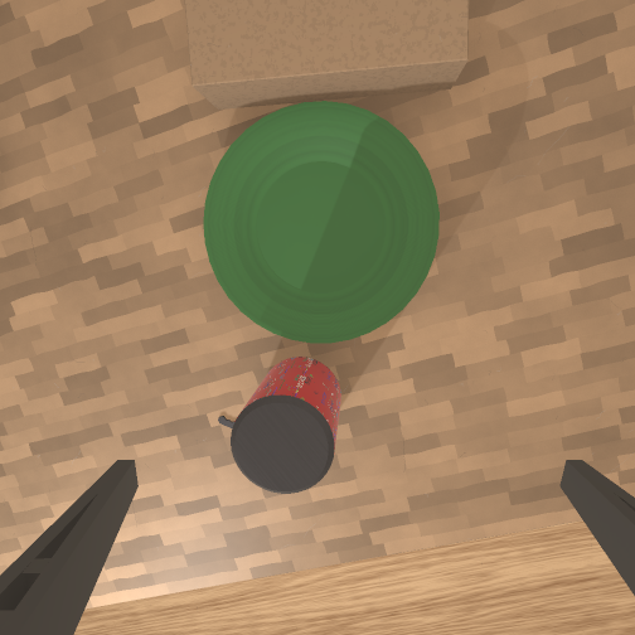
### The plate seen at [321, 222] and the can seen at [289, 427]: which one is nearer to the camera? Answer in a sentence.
The can sits closer.

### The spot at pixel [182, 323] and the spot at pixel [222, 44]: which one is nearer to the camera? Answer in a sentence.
The spot at pixel [222, 44] sits closer.

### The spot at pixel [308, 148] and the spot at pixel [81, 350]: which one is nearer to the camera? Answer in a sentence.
The spot at pixel [308, 148] sits closer.

